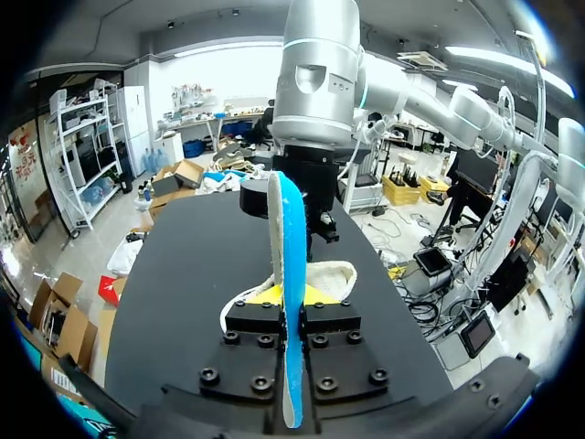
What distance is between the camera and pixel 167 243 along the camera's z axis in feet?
1.610

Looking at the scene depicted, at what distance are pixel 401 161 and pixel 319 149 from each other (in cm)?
304.7

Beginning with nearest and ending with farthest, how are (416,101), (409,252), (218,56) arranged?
(416,101), (409,252), (218,56)

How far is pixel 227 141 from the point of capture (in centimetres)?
355.4

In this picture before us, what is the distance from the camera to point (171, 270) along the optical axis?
0.411 metres

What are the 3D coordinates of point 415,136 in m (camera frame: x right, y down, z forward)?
(3.922, -2.540, 5.014)

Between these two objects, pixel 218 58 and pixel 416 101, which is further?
pixel 218 58

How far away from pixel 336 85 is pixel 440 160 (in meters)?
6.274

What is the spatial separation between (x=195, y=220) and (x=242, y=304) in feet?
1.942

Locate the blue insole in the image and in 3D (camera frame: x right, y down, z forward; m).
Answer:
[291, 238], at (-0.001, 0.010, 0.086)

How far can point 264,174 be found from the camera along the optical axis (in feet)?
4.828

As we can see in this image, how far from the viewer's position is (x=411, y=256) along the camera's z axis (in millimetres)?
1486

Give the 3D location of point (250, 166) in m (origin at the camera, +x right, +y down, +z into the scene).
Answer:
(-0.315, -0.348, 1.347)

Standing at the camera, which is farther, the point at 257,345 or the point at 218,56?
the point at 218,56

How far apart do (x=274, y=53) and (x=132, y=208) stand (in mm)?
4456

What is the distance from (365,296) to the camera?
37.4 centimetres

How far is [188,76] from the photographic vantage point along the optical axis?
3230 millimetres

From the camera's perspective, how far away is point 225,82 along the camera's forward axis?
3601 millimetres

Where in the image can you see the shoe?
(334, 274)
